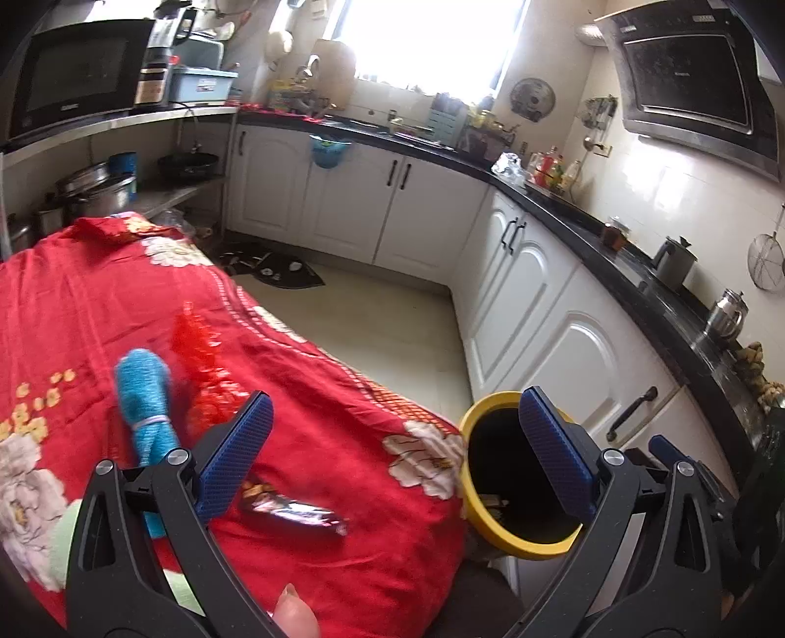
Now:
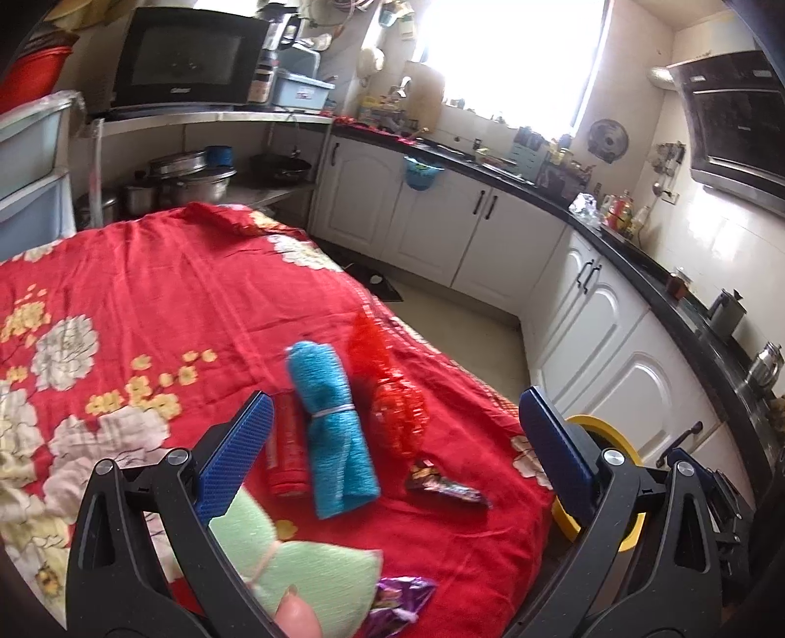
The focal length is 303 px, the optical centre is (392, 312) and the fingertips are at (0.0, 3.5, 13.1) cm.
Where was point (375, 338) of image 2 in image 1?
[193, 336]
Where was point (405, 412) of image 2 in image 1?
[213, 421]
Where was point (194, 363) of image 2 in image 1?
[58, 384]
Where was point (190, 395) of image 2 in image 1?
[54, 416]
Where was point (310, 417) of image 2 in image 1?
[131, 430]
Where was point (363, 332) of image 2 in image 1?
[180, 332]
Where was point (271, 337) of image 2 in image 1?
[121, 347]
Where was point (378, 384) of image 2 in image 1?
[199, 388]
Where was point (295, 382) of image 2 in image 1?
[118, 394]
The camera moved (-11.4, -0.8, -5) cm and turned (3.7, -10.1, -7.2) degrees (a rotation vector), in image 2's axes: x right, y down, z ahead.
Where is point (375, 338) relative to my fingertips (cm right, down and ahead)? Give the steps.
Match in image 1: (193, 336)
Lens distortion: too large to triangulate
Estimated depth ≈ 28.8 cm
Right of the camera = (x − centre x) × depth / focal length = (375 − 392) × 28.8 / 303 = -1.6 cm
Down from the camera = (y − centre y) × depth / focal length = (338 − 312) × 28.8 / 303 = 2.5 cm
Offset = (right, down, depth) − fingertips = (-1.6, 2.5, 28.8) − (0.0, 3.5, 13.1) = (-1.6, -1.0, 15.7) cm
Would the fingertips close on that exact spot? no
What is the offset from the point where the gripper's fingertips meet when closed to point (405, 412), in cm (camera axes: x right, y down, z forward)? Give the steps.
Match in image 1: (213, 421)
Lens distortion: too large to triangulate
Estimated depth ≈ 24.6 cm
Right of the camera ≈ 1.1 cm
Down from the camera ≈ 8.4 cm
Offset = (right, down, depth) − fingertips = (1.1, 8.4, 24.6) − (0.0, 3.5, 13.1) = (1.1, 4.9, 11.5) cm
Would the fingertips close on that exact spot? no
